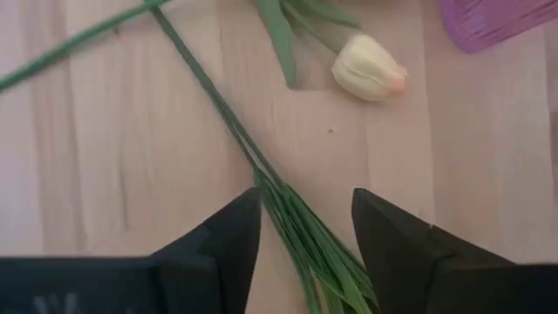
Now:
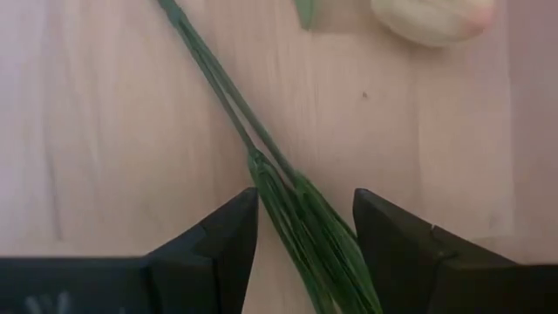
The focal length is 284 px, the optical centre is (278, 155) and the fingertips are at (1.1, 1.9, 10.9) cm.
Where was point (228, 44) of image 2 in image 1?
[240, 97]
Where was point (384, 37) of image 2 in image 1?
[342, 93]
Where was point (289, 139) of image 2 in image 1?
[279, 159]
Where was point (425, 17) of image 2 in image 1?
[363, 84]
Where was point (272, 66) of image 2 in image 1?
[268, 112]
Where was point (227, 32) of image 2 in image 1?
[238, 90]
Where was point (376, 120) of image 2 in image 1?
[338, 148]
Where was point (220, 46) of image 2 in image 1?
[234, 99]
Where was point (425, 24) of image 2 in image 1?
[366, 88]
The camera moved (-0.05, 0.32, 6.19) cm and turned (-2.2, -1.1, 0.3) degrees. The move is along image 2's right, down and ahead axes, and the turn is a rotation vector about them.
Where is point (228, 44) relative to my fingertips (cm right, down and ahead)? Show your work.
In image 1: (240, 97)
Lens distortion: small
With the camera's turn undone = (240, 97) rotated by (2.2, 1.1, -0.3) degrees = (245, 86)
Parallax in y = 86 − 44 = 42 px
Pixels from centre = 86 − 155 = -69 px
Depth = (focal length × move down − pixels from centre × move ahead) ÷ parallax = (284 × 0.32 − (-69) × 6.19) ÷ 42 = (90.88 − (-427.11)) ÷ 42 = 517.99 ÷ 42 = 12.3 cm
Right of the camera = (x − centre x) × depth ÷ focal length = (228 − 278) × 12.3 ÷ 284 = -2.2 cm
Down from the camera = (y − centre y) × depth ÷ focal length = (44 − 155) × 12.3 ÷ 284 = -4.8 cm
From the fingertips = (right, down, depth) − fingertips = (-2.2, -4.8, 12.3) − (1.1, 1.9, 10.9) = (-3.3, -6.7, 1.4) cm
Would the fingertips close on that exact spot? no
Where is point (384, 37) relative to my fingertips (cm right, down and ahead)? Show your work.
In image 1: (342, 93)
Lens distortion: small
With the camera's turn undone = (342, 93) rotated by (2.2, 1.1, -0.3) degrees = (348, 81)
Parallax in y = 81 − 37 = 44 px
Pixels from centre = 81 − 155 = -74 px
Depth = (focal length × move down − pixels from centre × move ahead) ÷ parallax = (284 × 0.32 − (-74) × 6.19) ÷ 44 = (90.88 − (-458.06)) ÷ 44 = 548.94 ÷ 44 = 12.5 cm
Right of the camera = (x − centre x) × depth ÷ focal length = (384 − 278) × 12.5 ÷ 284 = 4.7 cm
Down from the camera = (y − centre y) × depth ÷ focal length = (37 − 155) × 12.5 ÷ 284 = -5.2 cm
From the fingertips = (right, down, depth) − fingertips = (4.7, -5.2, 12.5) − (1.1, 1.9, 10.9) = (3.6, -7.1, 1.6) cm
Would the fingertips close on that exact spot? no
